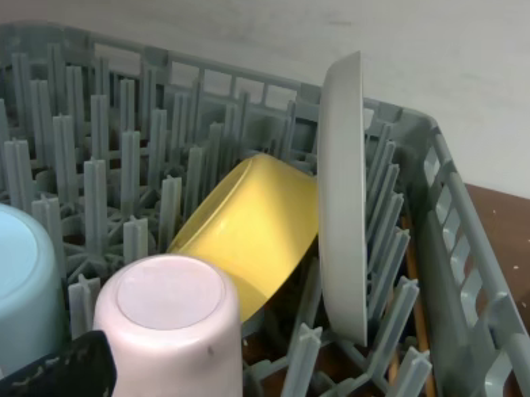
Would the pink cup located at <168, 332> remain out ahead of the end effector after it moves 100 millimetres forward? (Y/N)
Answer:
N.
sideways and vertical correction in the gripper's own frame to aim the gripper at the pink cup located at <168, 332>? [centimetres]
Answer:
left: 6.2, then down: 5.0
